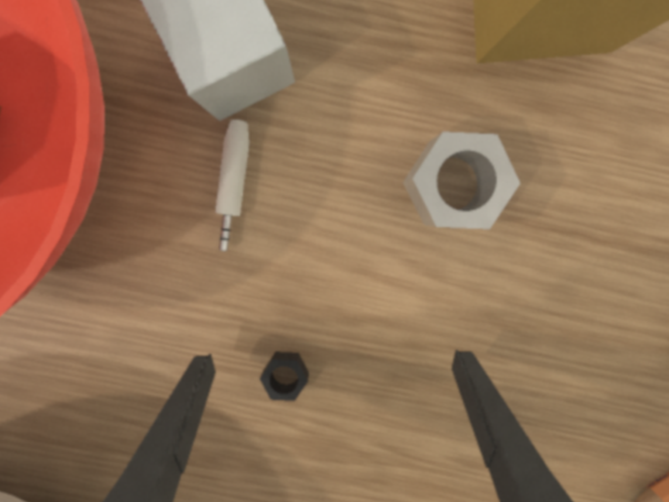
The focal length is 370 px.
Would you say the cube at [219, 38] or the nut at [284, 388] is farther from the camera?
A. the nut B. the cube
A.
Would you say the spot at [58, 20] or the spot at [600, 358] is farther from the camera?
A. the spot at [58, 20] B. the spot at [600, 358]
B.
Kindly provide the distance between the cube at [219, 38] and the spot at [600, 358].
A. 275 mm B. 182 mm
B.
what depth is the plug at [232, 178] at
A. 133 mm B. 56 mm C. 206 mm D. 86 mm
A.
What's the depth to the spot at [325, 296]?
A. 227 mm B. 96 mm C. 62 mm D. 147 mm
D.
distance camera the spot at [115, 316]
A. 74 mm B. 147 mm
B.
